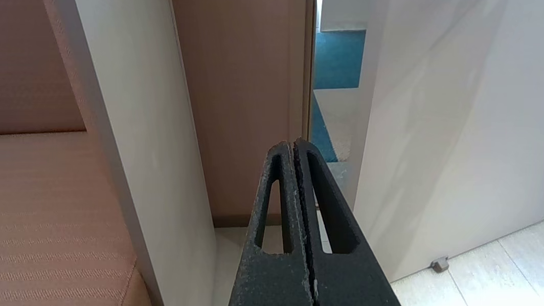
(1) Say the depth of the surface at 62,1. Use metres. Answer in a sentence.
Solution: I'd estimate 0.308 m.
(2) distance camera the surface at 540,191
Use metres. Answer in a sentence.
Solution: It's about 0.911 m away.
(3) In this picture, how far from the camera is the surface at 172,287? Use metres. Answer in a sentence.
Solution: Its depth is about 0.528 m.
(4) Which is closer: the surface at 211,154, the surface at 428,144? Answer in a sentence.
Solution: That's the surface at 428,144.
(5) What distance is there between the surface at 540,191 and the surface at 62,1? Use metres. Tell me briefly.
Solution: ~1.133 m
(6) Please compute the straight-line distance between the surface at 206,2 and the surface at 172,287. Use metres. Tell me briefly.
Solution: Roughly 0.595 m.
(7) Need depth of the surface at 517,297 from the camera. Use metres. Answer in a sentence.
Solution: I'd say 0.836 m.
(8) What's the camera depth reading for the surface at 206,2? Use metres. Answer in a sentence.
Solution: It's roughly 0.746 m from the lens.
